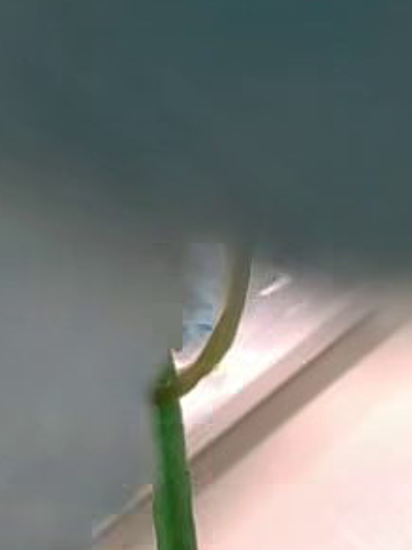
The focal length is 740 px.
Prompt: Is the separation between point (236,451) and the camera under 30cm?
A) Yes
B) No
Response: B

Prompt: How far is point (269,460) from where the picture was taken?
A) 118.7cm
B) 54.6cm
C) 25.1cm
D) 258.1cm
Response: B

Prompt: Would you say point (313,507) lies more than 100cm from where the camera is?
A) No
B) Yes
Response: A

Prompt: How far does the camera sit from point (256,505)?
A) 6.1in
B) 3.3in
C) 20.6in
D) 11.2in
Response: C

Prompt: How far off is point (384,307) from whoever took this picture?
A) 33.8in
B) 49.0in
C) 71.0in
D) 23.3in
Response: D

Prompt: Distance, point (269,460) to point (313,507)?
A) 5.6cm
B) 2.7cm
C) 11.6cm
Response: A

